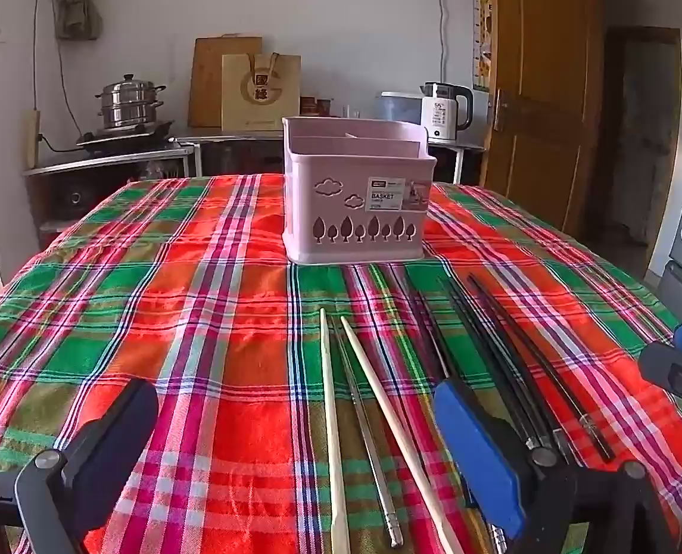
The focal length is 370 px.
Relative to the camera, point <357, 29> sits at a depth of 1.43 m.
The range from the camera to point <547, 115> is 1.36 m.
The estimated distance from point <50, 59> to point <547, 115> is 2.20 m.
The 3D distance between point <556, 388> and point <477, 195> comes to 0.53 m.
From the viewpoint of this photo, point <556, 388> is 0.22 m away.
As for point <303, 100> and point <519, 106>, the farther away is point <303, 100>.
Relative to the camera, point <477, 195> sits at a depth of 0.68 m.
